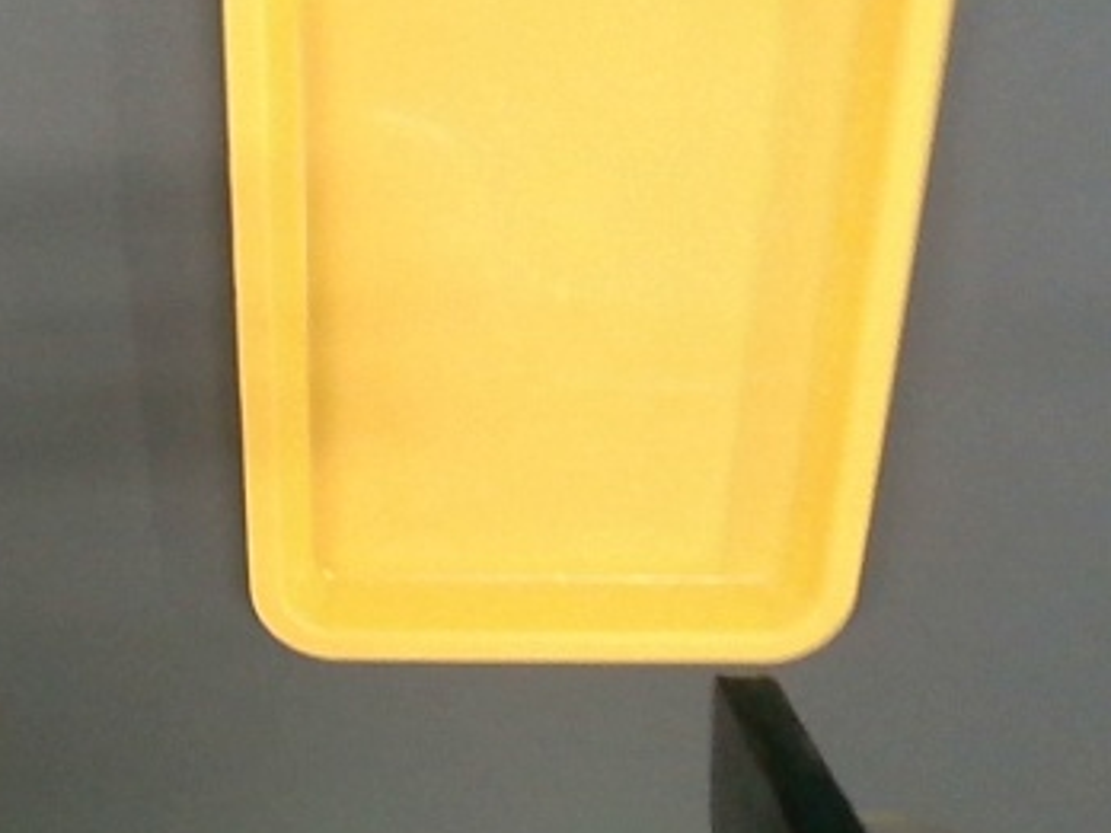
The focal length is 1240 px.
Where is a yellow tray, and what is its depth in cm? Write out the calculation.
Pixel: (589, 269)
Endpoints: (231, 267), (911, 274)
Size in pixels = sqrt((911 - 231)^2 + (274 - 267)^2) = 680 px
Physical size ≈ 26.9 cm
Depth = focal length * physical size / size in pixels = 1240 * 26.9 / 680 = 49.1 cm
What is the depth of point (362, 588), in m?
0.567
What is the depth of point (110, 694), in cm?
59.6
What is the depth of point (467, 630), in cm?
55.6
